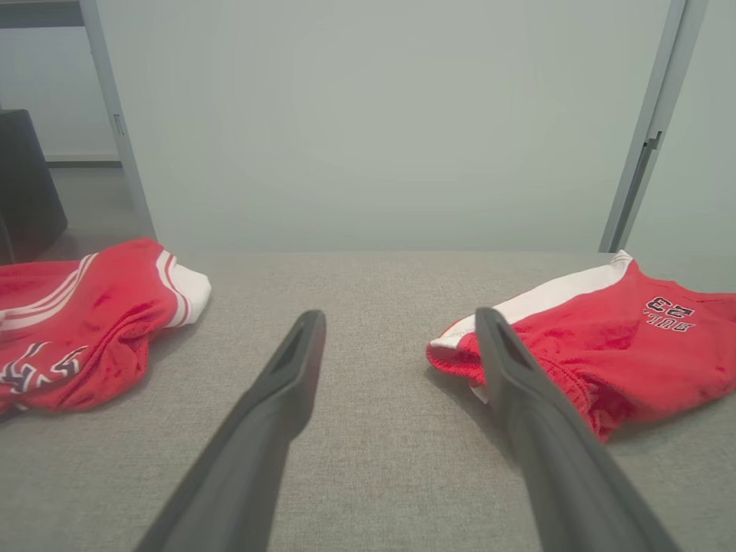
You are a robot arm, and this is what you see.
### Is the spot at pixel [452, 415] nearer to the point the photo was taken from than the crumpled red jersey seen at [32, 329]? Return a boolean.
True

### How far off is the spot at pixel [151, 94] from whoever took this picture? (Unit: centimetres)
66.2cm.

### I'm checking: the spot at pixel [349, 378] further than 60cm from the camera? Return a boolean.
False

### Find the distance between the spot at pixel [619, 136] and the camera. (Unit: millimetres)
679mm.

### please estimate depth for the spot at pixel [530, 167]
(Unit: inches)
27.9in.

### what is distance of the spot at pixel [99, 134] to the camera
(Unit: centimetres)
250.9cm.

